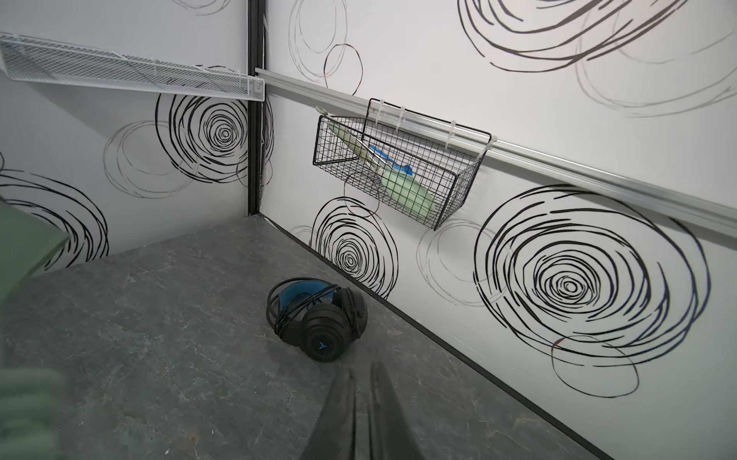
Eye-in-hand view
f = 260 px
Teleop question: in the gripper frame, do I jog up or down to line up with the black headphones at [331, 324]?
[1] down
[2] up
1
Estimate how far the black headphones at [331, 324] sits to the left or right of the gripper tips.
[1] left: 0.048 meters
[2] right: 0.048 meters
1
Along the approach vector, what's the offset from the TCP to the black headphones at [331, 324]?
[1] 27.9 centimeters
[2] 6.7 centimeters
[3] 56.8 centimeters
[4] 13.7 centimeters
1
